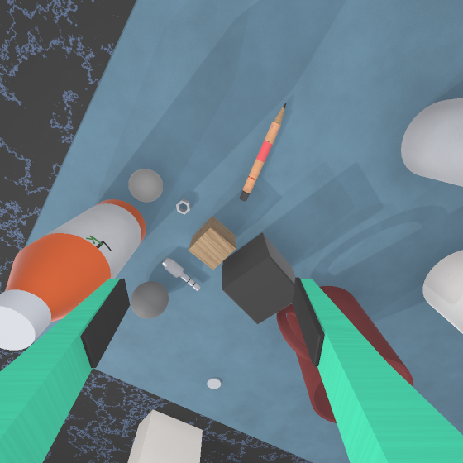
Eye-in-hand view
Is the ball at (145, 185) left or right of the robot hand?
Answer: Left, I think.
Right or left: which way to slide the gripper toward the nut?
Answer: Left, judging by the image.
How far in the gripper's pointing direction does the ball at (149, 299) lie beyond the fingertips?
Answer: About 104 mm along the axis.
Could you tell me how far to the left or right the plug is from the fingers?
Answer: About 46 mm to the left.
Right or left: which way to slide the gripper toward the block at (259, 279)?
Answer: From what I can see, right.
What does the arm have to do, in the gripper's frame, to bring its fingertips to the pen?
Answer: Approximately 39 mm to the right, 48 mm up and 135 mm forward.
